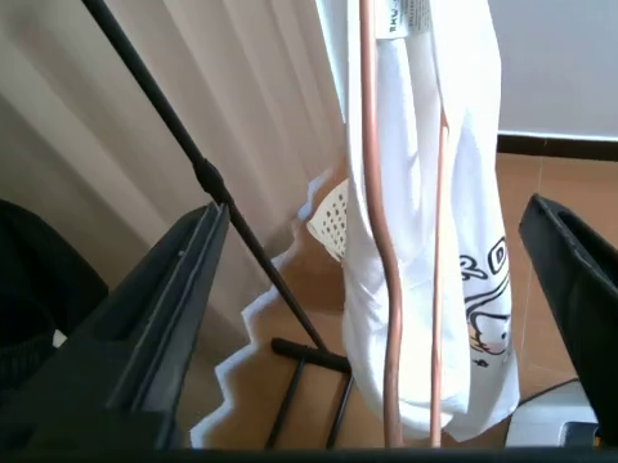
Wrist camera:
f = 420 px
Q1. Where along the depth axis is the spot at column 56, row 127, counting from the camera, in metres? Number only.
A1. 0.677

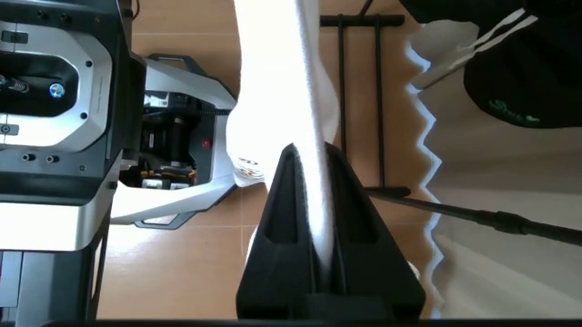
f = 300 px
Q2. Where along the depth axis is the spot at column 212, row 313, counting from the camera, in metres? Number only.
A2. 1.235

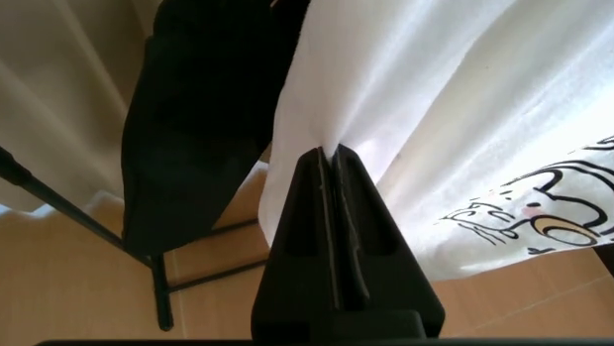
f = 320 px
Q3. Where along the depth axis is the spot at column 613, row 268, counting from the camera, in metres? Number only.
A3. 1.298

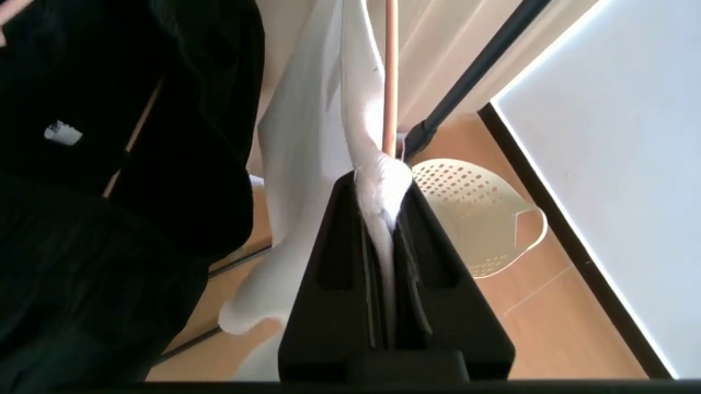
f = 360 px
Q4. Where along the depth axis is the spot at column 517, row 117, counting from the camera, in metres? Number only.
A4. 1.495

